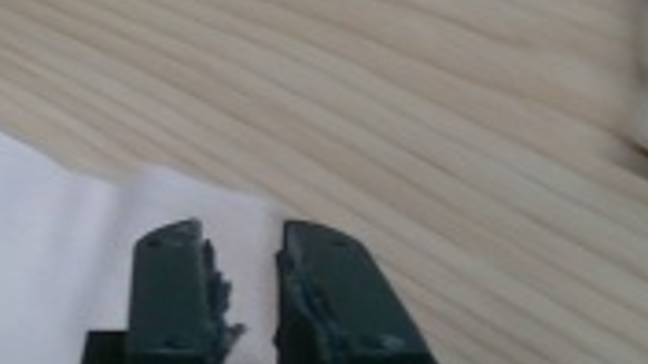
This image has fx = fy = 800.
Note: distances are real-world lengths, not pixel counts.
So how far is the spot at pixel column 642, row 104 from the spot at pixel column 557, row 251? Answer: 42 millimetres
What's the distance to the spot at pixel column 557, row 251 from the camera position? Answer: 162 millimetres
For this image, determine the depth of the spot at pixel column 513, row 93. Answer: 188 millimetres
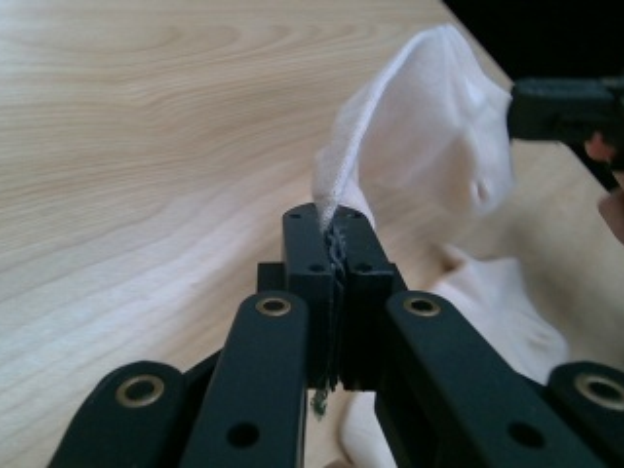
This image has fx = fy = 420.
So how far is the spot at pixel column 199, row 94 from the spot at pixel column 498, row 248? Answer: 216 millimetres
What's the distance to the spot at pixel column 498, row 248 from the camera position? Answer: 294 millimetres
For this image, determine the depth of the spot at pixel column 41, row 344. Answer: 115 millimetres
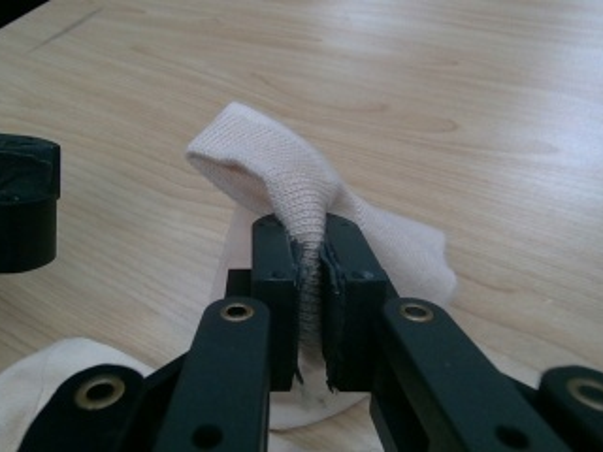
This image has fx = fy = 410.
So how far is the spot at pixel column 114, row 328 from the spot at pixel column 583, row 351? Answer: 184 millimetres
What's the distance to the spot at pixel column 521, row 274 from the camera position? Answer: 178 millimetres
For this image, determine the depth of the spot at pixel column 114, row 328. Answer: 171 millimetres
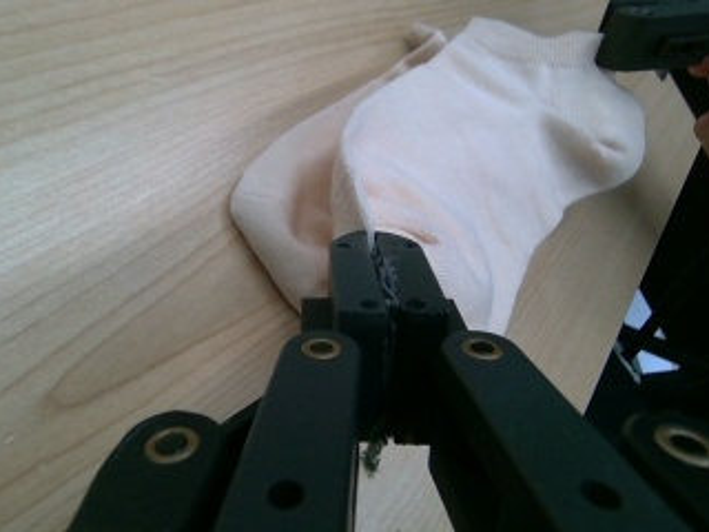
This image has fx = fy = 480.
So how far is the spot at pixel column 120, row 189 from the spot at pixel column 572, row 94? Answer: 174 millimetres
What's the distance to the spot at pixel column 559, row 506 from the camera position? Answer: 47 millimetres
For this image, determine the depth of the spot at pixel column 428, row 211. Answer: 132 millimetres
